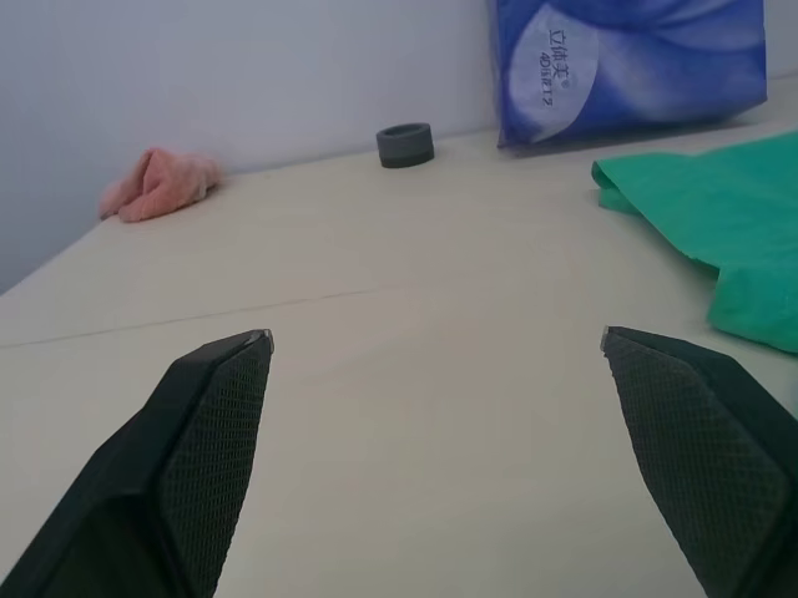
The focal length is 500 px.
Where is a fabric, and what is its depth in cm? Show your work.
Position in the image: (165, 183)
Edge pixels: (100, 206), (211, 159)
Span in the image = sqrt((211 - 100)^2 + (206 - 159)^2) = 121 px
Actual span: about 14.5 cm
Distance from the camera = focal length * actual span / span in the image = 500 * 14.5 / 121 = 59.9 cm
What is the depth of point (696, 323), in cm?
21.8
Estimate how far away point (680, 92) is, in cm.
44.9
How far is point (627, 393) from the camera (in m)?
0.095
